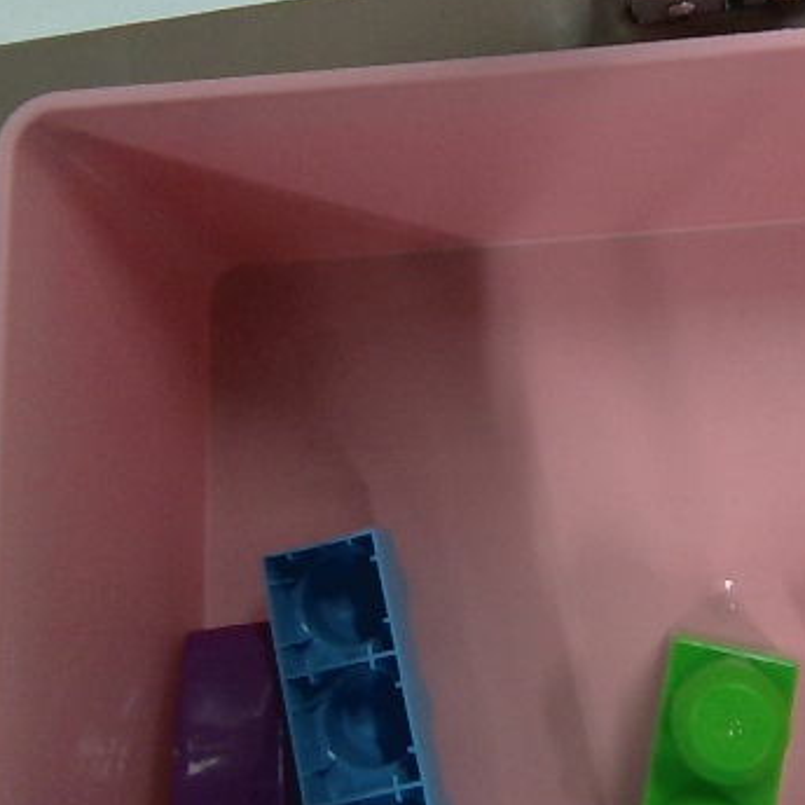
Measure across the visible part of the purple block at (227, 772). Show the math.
Real size ≈ 3.2 cm
Edge pixels: (171, 772), (293, 772)
Size in pixels = 293 - 171 = 122 px
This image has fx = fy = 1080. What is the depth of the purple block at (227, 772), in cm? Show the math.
Distance = focal length · real size / size in pixels = 1080 · 3.2 / 122 = 28.3 cm
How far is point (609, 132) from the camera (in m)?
0.270
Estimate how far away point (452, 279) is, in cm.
33.6
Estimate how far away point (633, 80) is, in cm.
24.7
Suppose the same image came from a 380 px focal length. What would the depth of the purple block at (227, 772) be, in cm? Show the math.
Distance = focal length · real size / size in pixels = 380 · 3.2 / 122 = 10.0 cm
